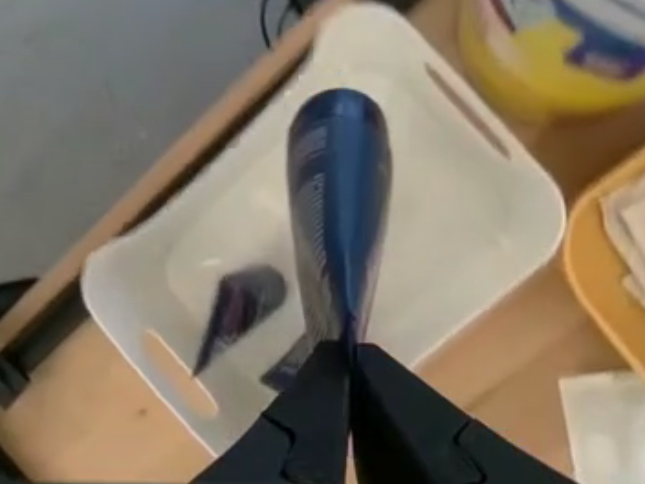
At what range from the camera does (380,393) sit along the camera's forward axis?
3.25 inches

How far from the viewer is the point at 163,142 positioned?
3.934 ft

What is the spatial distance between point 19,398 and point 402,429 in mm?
378

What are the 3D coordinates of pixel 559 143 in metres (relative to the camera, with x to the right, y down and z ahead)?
(0.125, -0.052, 0.323)

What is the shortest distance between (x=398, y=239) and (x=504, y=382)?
0.100m

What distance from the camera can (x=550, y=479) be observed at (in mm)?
61

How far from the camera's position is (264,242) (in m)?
0.345

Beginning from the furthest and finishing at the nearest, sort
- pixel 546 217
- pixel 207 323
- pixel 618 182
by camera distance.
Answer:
pixel 207 323 → pixel 618 182 → pixel 546 217

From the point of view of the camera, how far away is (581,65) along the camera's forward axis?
19.9 centimetres

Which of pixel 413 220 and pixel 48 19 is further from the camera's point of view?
pixel 48 19

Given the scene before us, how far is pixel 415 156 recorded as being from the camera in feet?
1.090

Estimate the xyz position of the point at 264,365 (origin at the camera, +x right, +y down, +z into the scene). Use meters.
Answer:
(-0.035, 0.074, 0.352)

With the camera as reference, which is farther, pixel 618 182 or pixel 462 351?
pixel 462 351

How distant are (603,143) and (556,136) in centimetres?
2.4

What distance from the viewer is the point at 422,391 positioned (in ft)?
0.275

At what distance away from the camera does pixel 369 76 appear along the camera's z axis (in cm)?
32.7

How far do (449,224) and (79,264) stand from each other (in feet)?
0.730

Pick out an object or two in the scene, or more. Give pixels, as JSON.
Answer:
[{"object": "black tube", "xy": [336, 204]}]
